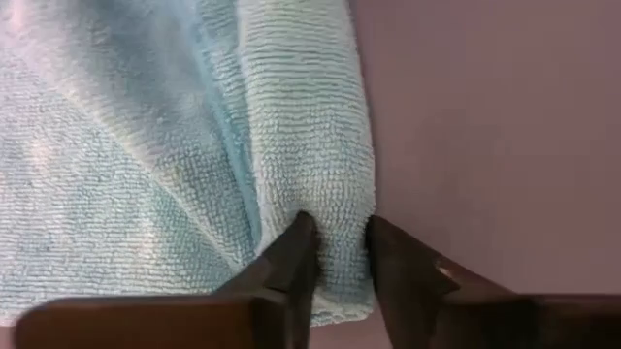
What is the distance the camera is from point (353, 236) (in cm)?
9.8

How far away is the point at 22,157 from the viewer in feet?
0.38

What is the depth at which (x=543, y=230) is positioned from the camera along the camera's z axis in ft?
0.31

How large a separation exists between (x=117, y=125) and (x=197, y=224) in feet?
0.14

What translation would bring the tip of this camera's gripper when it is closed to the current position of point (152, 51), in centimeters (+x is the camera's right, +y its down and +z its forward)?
(-6.7, -6.4, 0.1)

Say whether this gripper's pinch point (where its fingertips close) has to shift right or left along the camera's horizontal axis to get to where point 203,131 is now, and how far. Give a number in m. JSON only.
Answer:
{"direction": "left", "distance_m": 0.048}

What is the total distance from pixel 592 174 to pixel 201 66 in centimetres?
12.8

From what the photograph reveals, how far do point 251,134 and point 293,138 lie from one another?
14 mm

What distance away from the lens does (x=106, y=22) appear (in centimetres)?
10.8

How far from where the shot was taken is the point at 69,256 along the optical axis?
0.368 ft

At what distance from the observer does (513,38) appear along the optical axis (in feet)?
0.31

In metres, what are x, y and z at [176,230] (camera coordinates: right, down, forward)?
(-0.047, 0.018, 0.108)

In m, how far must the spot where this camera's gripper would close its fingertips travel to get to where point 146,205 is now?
0.07

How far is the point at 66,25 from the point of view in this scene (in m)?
0.11

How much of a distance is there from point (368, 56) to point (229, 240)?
7.7 centimetres

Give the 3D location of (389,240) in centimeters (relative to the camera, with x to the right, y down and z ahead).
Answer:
(2.1, 1.7, 8.5)

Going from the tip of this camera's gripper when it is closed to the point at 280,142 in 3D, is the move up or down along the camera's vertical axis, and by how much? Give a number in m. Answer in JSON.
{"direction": "up", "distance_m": 0.030}

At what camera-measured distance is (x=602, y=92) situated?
90 mm

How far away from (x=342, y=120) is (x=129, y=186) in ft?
0.26

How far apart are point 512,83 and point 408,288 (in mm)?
71

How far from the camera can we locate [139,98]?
10.8 centimetres

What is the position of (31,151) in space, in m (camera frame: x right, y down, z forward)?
(-0.106, -0.010, 0.116)
